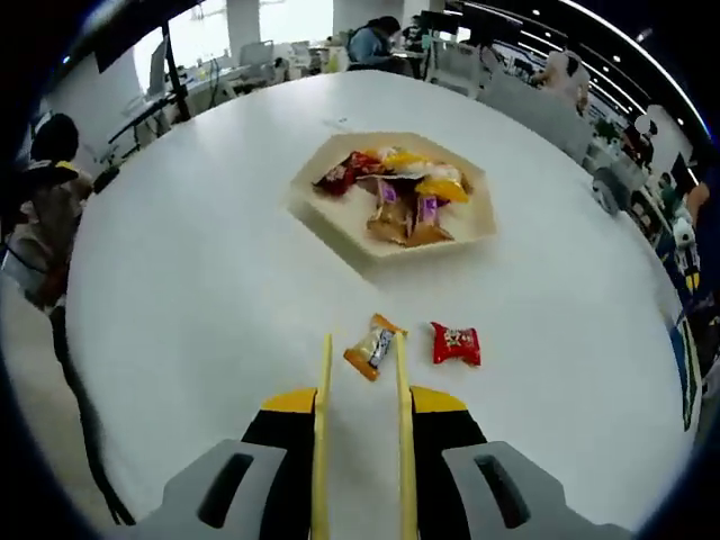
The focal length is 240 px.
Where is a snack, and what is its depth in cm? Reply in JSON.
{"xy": [368, 353], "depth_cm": 15.4}
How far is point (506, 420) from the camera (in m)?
0.134
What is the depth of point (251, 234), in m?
0.210
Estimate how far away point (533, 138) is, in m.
0.472
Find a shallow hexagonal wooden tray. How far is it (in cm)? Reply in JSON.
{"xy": [468, 222], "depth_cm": 22.7}
